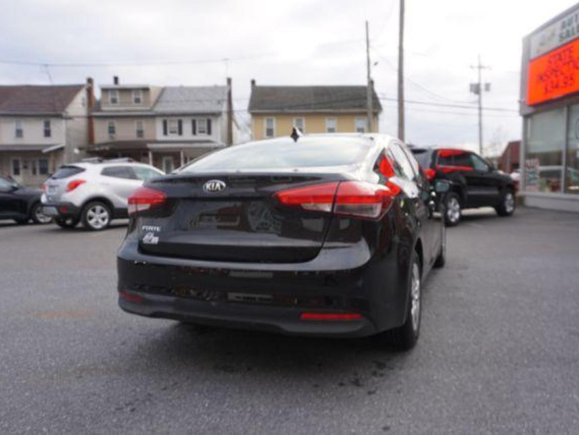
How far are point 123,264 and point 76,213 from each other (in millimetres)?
8167

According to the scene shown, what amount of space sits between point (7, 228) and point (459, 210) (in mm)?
10863

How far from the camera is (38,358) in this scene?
131 inches

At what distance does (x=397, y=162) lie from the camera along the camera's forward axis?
3.90 metres

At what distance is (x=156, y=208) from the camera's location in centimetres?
312

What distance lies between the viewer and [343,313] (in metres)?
2.67

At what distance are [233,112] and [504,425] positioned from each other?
138ft

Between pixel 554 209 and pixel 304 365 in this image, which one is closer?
pixel 304 365

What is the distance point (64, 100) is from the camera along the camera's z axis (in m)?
37.9

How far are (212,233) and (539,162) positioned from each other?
14.9 meters

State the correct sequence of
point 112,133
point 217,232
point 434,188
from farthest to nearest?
1. point 112,133
2. point 434,188
3. point 217,232

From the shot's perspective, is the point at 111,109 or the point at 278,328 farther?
the point at 111,109

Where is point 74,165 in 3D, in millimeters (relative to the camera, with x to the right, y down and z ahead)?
(-4809, -1165, 10917)

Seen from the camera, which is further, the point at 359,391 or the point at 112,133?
the point at 112,133

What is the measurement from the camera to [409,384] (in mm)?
2855

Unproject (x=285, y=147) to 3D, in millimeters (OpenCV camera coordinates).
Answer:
(-29, -541, 3732)

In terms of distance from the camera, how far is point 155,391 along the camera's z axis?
9.26 feet

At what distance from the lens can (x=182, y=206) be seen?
3026 mm

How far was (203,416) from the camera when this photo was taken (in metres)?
2.53

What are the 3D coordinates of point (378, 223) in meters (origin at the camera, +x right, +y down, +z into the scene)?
(0.51, 0.03, 2.77)

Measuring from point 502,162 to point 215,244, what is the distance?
58.1m

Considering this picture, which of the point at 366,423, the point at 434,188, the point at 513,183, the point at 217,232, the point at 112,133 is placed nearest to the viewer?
the point at 366,423

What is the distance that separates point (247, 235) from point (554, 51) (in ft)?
46.3
